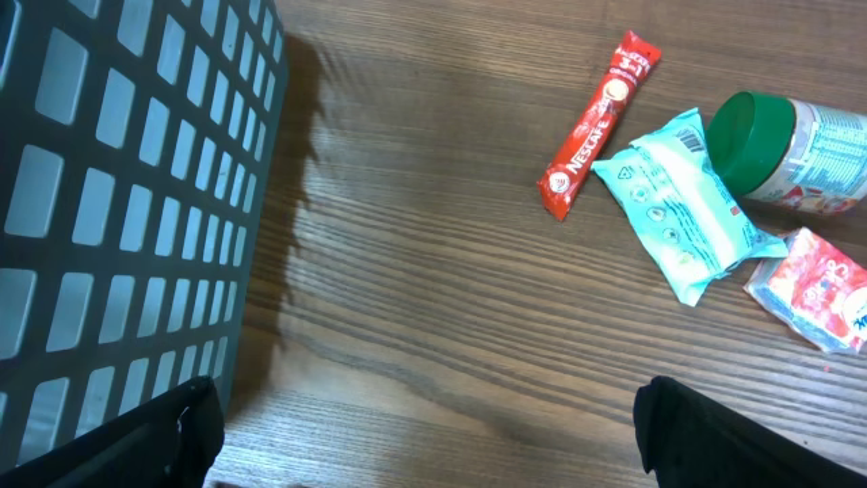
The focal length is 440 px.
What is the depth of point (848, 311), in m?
0.290
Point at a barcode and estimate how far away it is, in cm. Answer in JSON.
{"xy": [687, 136], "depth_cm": 30.1}
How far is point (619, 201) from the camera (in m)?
0.319
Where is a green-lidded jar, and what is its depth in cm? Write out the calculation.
Pixel: (787, 144)
Opposite edges: (777, 203), (800, 101)
Size in pixels = sqrt((800 - 777)**2 + (203 - 101)**2) = 105 px
Physical size ~ 6.4 cm
Depth = focal length * physical size / size in pixels = 440 * 6.4 / 105 = 26.8 cm
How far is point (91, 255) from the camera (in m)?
0.153
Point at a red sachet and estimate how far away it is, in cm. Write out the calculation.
Pixel: (637, 56)
Opposite edges: (546, 207), (645, 42)
Size in pixels = sqrt((645 - 546)**2 + (207 - 42)**2) = 192 px
Physical size ~ 15.0 cm
Depth = focal length * physical size / size in pixels = 440 * 15.0 / 192 = 34.4 cm
